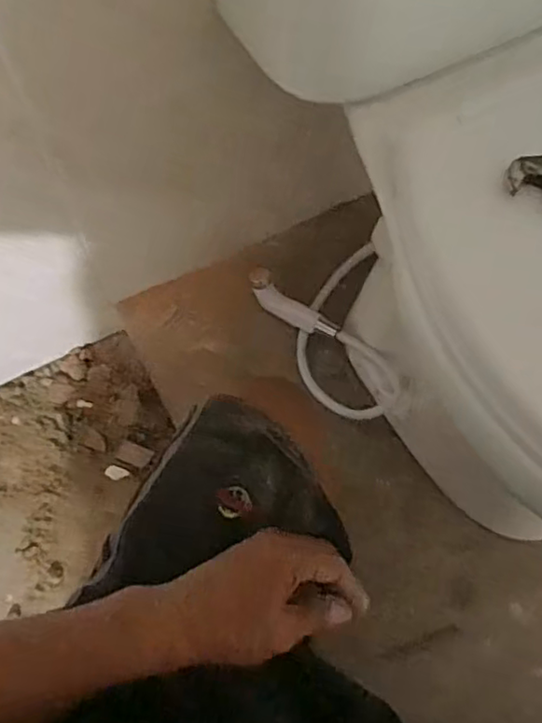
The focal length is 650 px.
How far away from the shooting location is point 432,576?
77.8 centimetres

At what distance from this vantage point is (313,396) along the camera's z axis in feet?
2.774

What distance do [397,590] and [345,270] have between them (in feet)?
1.432

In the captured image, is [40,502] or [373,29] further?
[40,502]

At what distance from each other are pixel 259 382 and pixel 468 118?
0.473 meters

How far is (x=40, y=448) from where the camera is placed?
0.909 m

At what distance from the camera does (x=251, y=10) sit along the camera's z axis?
0.547 metres

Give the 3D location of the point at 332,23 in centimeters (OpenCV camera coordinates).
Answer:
(5.2, -28.2, 53.7)

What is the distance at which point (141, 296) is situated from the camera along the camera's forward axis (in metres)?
0.906

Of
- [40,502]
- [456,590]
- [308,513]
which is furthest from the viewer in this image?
[40,502]

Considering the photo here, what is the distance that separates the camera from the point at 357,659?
743mm

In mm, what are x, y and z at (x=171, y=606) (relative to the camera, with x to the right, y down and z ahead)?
(-64, 158, 419)

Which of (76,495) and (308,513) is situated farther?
(76,495)

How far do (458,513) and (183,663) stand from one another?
47.4 cm

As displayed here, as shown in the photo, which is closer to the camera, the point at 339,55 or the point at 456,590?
the point at 339,55

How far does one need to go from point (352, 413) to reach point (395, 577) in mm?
206

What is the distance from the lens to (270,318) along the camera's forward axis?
89.0 cm

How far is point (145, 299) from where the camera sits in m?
0.905

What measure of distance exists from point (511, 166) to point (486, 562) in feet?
1.626

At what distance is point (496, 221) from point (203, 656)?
364 millimetres

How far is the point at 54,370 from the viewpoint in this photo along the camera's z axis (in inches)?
37.41

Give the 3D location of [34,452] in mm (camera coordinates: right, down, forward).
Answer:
(-330, 128, 905)

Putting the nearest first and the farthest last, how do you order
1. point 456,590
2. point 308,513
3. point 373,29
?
point 373,29, point 308,513, point 456,590
